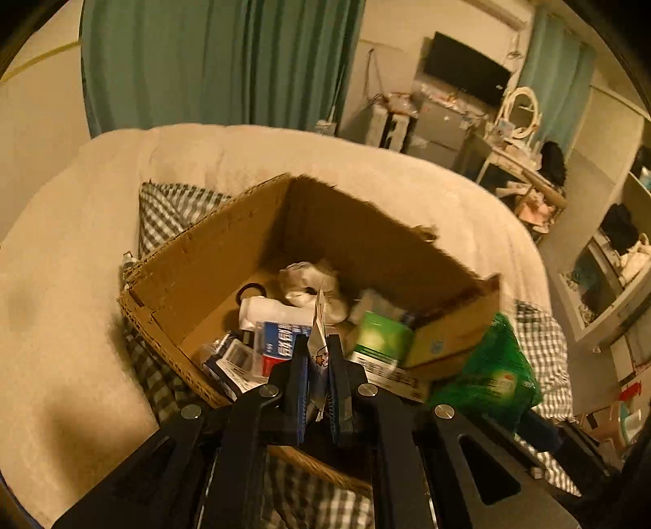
### Locate the open cardboard box with one point.
(212, 252)

